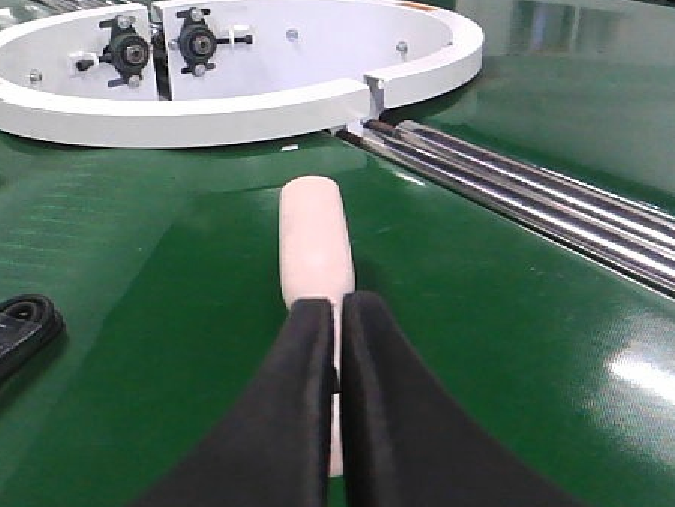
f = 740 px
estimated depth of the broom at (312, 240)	402 mm
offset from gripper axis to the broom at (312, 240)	9 mm to the left, 113 mm down
